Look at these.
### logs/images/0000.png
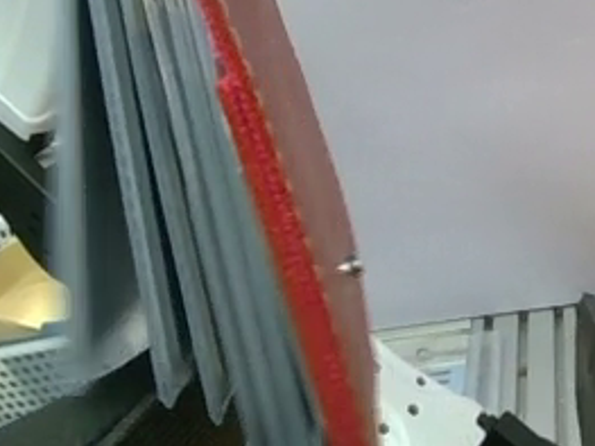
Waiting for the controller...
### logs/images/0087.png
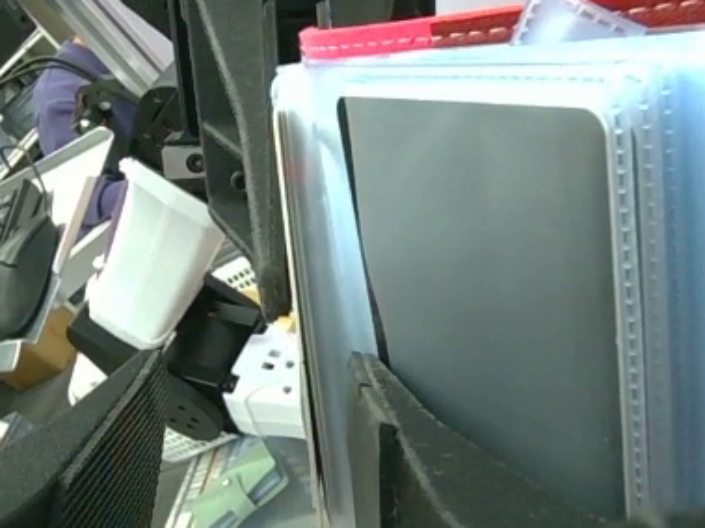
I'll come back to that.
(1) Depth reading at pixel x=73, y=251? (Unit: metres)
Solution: The range from the camera to pixel x=73, y=251 is 0.588 metres.
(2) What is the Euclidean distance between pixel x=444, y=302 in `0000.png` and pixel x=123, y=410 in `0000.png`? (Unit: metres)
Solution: A string stretched from pixel x=444, y=302 in `0000.png` to pixel x=123, y=410 in `0000.png` would measure 0.732 metres.
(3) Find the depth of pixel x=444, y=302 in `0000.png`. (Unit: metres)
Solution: The image puts pixel x=444, y=302 in `0000.png` at a depth of 0.819 metres.
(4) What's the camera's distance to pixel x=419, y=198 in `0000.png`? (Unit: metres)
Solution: Looking through the camera, pixel x=419, y=198 in `0000.png` is about 0.770 metres away.
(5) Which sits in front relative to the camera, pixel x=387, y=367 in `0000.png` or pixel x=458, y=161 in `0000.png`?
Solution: Comparing pixel x=387, y=367 in `0000.png` and pixel x=458, y=161 in `0000.png`, the smaller distance from the camera belongs to pixel x=387, y=367 in `0000.png`.
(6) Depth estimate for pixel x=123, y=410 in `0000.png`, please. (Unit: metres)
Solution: Pixel x=123, y=410 in `0000.png` lies at roughly 0.103 metres from the camera.
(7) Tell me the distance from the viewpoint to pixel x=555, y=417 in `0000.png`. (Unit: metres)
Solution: Pixel x=555, y=417 in `0000.png` lies at roughly 0.694 metres from the camera.
